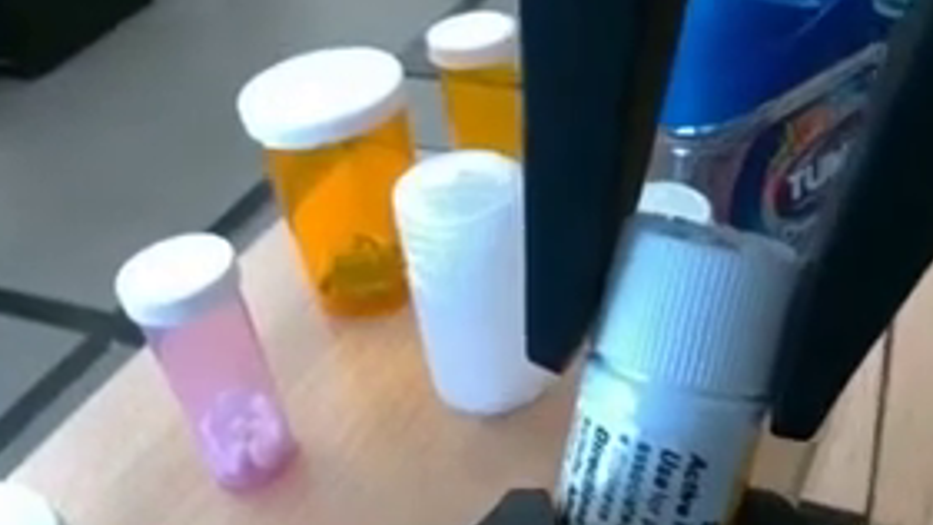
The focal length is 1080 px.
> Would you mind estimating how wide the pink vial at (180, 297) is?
Edge to edge, the pink vial at (180, 297) spans 2.2 cm.
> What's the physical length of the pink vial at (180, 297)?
Based on the photo, the length of the pink vial at (180, 297) is estimated at 6.5 cm.
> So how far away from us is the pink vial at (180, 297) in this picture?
The camera sees the pink vial at (180, 297) at a depth of 23.7 cm.
